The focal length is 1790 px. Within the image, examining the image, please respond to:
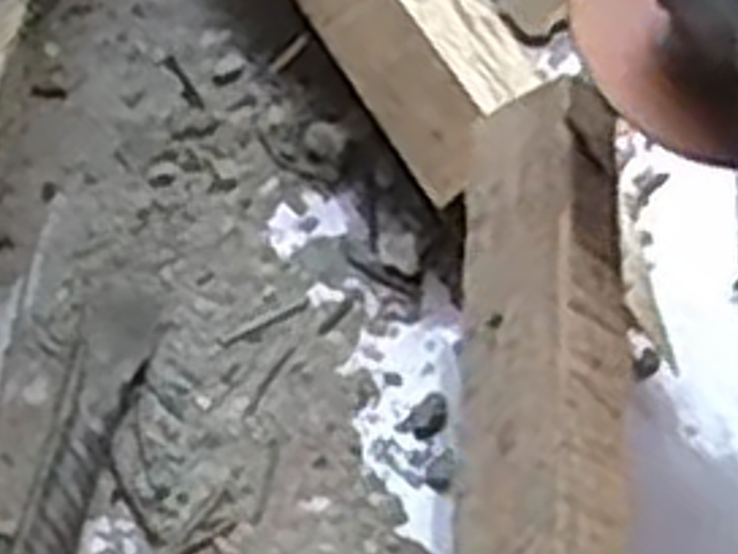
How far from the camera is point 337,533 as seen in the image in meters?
0.686

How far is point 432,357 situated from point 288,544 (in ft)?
0.323

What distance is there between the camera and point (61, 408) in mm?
691

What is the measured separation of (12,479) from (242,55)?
226 mm

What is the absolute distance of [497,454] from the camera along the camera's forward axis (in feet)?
1.971

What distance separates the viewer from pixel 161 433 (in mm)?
701

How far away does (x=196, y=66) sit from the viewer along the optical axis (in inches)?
31.62

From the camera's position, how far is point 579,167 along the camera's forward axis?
2.086ft

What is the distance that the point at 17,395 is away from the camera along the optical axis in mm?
709

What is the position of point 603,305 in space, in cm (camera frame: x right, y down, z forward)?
(8.1, 1.0, 61.9)

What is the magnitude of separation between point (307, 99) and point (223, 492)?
192mm

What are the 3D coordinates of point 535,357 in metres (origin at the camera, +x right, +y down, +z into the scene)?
(0.056, 0.027, 0.603)

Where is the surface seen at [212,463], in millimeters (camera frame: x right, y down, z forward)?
(-61, 72, 697)

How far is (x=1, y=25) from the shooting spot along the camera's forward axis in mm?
619

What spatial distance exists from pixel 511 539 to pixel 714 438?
15.9 centimetres

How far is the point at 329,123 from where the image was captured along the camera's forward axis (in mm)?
778
